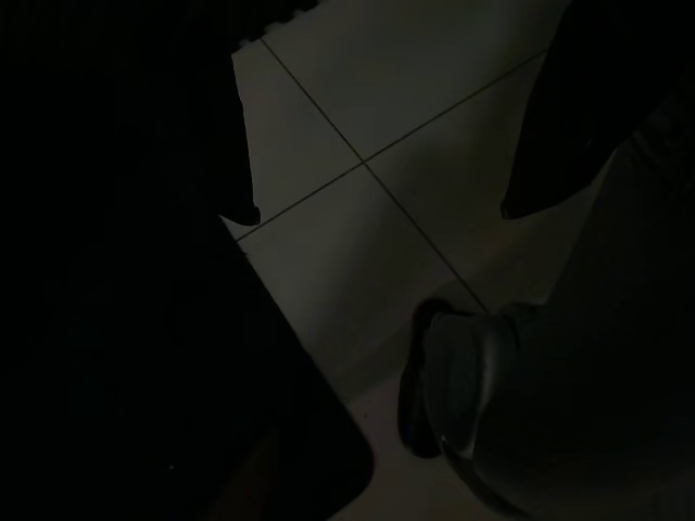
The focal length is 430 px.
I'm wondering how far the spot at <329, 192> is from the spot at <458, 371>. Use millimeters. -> roughly 434 mm
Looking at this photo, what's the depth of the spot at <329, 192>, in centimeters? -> roughly 64.0 cm
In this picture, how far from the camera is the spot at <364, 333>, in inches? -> roughly 22.9 in
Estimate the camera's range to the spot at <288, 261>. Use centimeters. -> roughly 61.6 cm
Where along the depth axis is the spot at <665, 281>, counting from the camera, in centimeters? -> roughly 14.0 cm
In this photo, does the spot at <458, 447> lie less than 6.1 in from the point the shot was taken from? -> no
